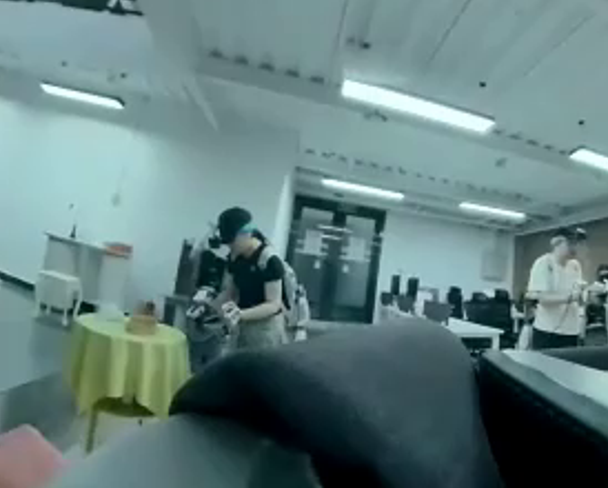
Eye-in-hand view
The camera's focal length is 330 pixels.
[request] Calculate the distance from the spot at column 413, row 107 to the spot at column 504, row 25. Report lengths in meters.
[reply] 0.878 meters
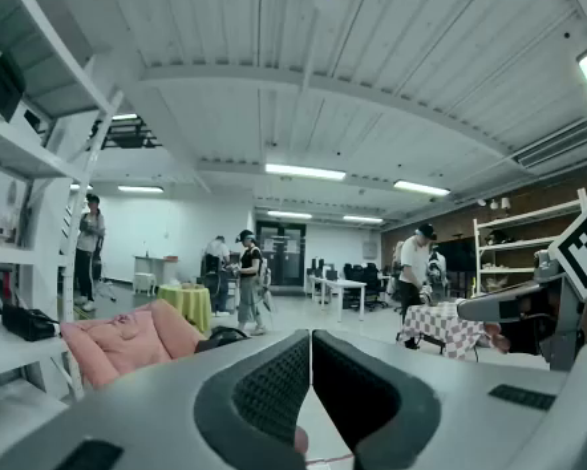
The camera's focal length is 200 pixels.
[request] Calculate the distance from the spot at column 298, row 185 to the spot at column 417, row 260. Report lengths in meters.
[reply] 2.888 meters
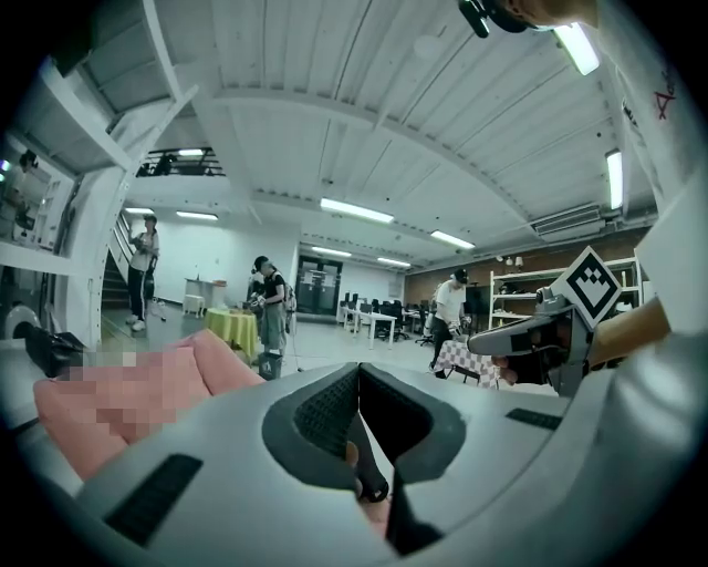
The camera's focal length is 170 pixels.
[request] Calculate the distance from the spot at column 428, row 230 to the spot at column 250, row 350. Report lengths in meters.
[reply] 4.135 meters
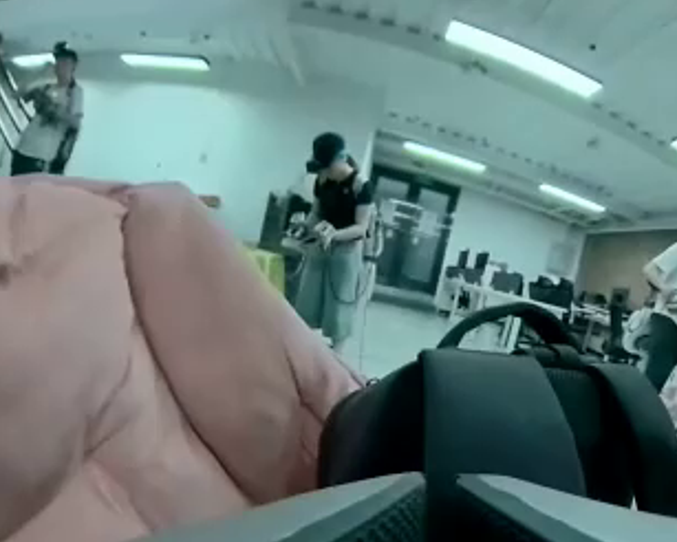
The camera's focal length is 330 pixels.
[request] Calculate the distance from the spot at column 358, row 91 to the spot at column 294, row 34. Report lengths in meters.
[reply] 1.179 meters
